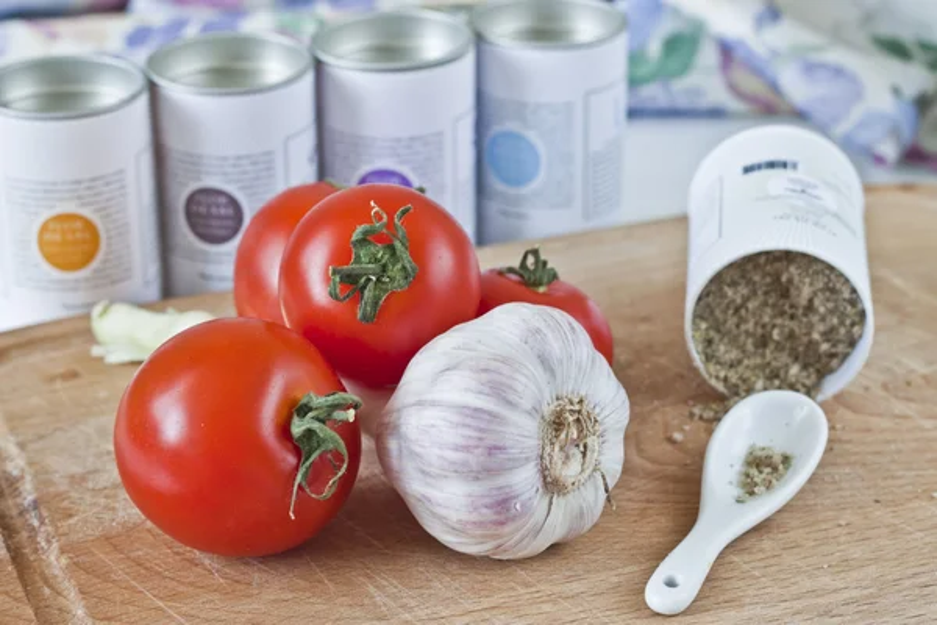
From the viewpoint of this photo, the garlic bulb near x=505, y=432 is 54.1cm away.
Side to side, the width of the red tomato near x=236, y=438 is about 6.2cm.
Measured across, the white ceramic spoon comes to 2.4cm.
The metal tin can near x=225, y=146 is at a depth of 69.8cm.
A grasp on the metal tin can near x=225, y=146 requires a jaw opening of about 5.4cm.
